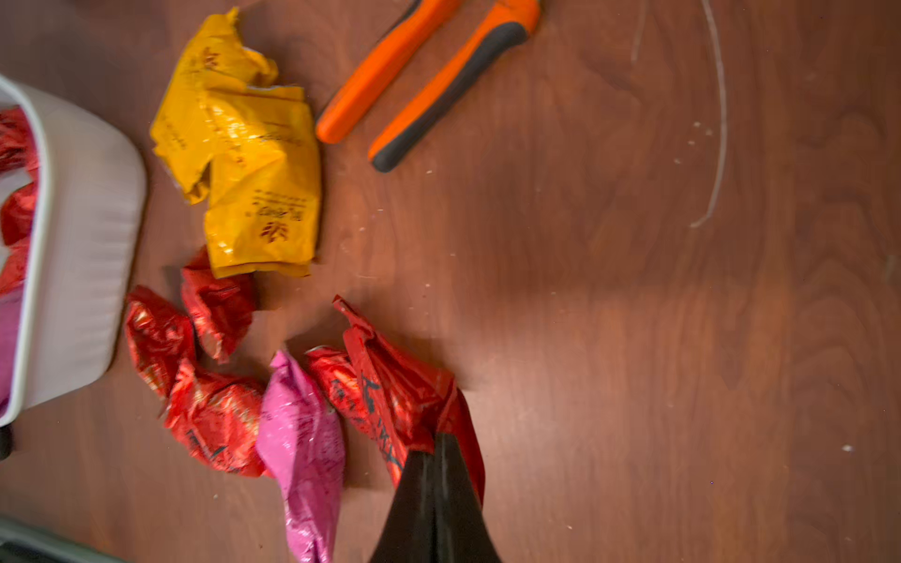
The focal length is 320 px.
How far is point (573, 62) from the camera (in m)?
0.157
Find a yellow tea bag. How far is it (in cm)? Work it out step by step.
Pixel: (261, 225)
Opposite edges: (210, 176), (320, 179)
Size in pixels = sqrt((320 - 210)^2 + (179 - 176)^2) = 110 px
Real size: about 6.3 cm
Depth = focal length * real size / size in pixels = 320 * 6.3 / 110 = 18.3 cm
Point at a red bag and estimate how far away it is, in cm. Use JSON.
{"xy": [220, 301], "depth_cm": 19.2}
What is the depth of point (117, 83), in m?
0.261
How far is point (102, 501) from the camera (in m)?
0.323
